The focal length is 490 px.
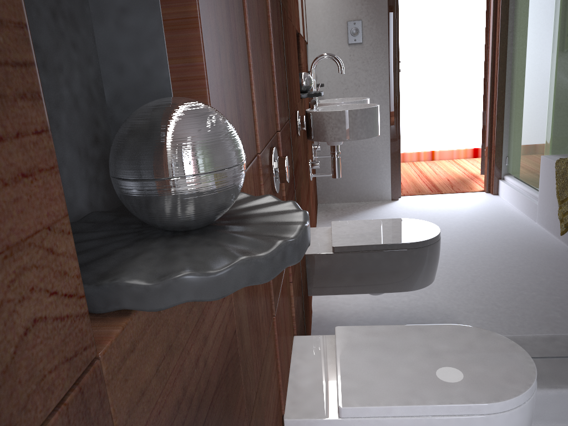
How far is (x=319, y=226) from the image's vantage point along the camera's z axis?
1534mm

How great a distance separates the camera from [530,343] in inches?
62.5

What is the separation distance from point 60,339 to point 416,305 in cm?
148

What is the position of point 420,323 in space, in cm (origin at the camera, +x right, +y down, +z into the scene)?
(44, 36, 160)

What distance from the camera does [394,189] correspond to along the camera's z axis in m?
1.48

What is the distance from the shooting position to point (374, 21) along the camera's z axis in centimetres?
135

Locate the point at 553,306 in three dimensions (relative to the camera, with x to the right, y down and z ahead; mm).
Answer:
(846, 294, 1546)

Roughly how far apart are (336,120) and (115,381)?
124 cm

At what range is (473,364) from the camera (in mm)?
1085

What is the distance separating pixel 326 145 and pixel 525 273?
29.0 inches

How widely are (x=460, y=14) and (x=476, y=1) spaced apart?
0.05 metres

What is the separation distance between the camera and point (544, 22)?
132cm

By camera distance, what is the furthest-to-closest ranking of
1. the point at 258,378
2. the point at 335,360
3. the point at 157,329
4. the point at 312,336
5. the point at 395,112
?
the point at 395,112 → the point at 312,336 → the point at 335,360 → the point at 258,378 → the point at 157,329

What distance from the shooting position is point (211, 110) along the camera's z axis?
36 centimetres

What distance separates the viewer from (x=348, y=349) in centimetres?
118

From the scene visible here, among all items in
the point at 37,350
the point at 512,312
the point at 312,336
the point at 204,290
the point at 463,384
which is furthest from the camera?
the point at 512,312

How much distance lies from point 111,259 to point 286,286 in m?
0.88

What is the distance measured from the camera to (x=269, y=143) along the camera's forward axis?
3.31ft

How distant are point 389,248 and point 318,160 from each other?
36 cm

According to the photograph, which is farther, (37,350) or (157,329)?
(157,329)

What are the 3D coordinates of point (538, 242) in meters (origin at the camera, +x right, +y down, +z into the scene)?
(0.77, 0.09, 1.49)

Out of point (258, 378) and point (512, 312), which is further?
point (512, 312)
